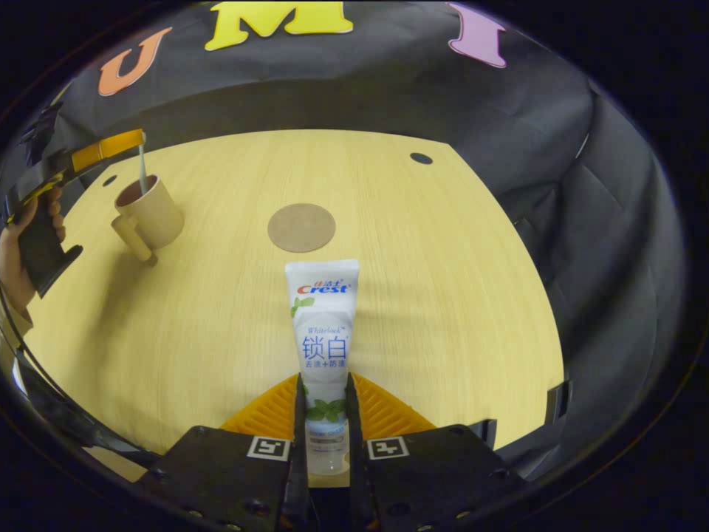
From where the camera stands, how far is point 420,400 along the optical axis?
0.649ft

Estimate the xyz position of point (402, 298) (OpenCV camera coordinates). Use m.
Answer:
(0.055, 0.041, 0.264)

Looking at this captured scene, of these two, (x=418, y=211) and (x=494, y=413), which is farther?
(x=418, y=211)

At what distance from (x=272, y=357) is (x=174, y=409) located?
13.9 centimetres

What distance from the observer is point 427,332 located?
0.798 feet

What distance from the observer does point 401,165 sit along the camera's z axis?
0.435 meters

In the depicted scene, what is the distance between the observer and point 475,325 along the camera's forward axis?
25.5cm

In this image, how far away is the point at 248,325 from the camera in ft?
0.723

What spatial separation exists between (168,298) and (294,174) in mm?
299

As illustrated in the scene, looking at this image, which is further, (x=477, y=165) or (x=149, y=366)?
(x=477, y=165)

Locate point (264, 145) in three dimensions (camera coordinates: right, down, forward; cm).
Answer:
(-19.1, -30.7, 43.6)

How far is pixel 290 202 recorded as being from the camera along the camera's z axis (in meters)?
0.331

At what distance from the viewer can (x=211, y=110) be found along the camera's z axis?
1.311 ft

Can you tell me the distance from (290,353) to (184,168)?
48.2cm

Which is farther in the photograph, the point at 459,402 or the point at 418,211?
the point at 418,211

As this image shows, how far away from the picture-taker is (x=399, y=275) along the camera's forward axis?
0.281 metres

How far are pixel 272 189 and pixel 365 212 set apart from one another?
0.154 meters

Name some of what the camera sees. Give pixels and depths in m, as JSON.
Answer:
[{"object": "toothbrush", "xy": [142, 170], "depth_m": 0.182}, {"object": "coaster", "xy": [301, 227], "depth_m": 0.304}, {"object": "toothpaste", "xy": [323, 325], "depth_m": 0.121}, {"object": "tabletop", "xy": [416, 296], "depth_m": 0.268}, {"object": "cup", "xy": [149, 214], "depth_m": 0.211}]
